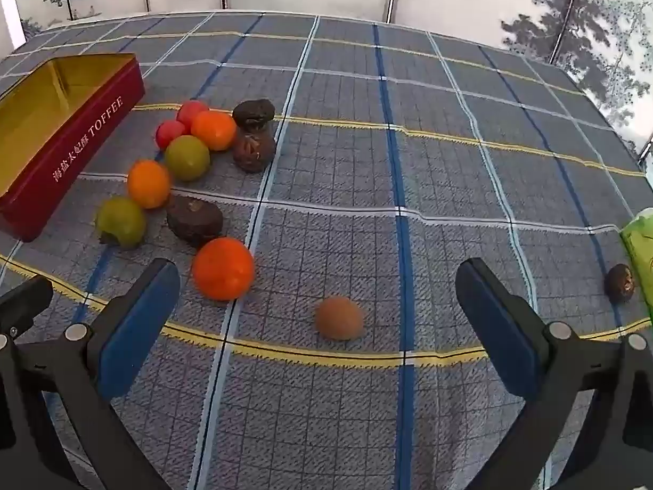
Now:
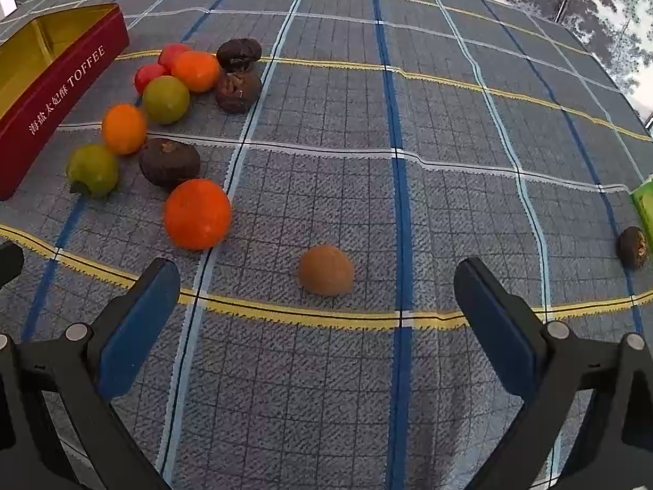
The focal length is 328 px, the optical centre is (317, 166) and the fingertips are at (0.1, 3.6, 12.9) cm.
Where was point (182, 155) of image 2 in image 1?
[207, 213]
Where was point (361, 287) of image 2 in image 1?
[369, 332]
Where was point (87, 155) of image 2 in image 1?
[115, 208]
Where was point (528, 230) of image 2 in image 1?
[518, 276]
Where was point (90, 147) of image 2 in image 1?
[117, 201]
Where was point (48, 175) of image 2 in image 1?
[73, 222]
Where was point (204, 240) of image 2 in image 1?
[230, 292]
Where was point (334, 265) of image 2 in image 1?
[346, 313]
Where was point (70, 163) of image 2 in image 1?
[99, 215]
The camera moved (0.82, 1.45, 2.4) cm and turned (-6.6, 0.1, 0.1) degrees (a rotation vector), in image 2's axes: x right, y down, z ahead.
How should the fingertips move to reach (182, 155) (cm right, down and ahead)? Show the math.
In image 1: (207, 213)
Lens distortion: too large to triangulate
Depth ≈ 18.2 cm
Right of the camera ≈ -8.0 cm
Down from the camera ≈ -0.6 cm
From the fingertips = (right, down, depth) - fingertips = (-8.0, -0.6, 18.2) - (0.1, 3.6, 12.9) = (-8.1, -4.2, 5.3) cm
Would the fingertips close on that exact spot? no
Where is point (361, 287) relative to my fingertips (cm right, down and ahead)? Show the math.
In image 1: (369, 332)
Lens distortion: too large to triangulate
Depth ≈ 16.1 cm
Right of the camera ≈ 2.3 cm
Down from the camera ≈ 6.3 cm
From the fingertips = (right, down, depth) - fingertips = (2.3, 6.3, 16.1) - (0.1, 3.6, 12.9) = (2.2, 2.7, 3.2) cm
Would the fingertips close on that exact spot? no
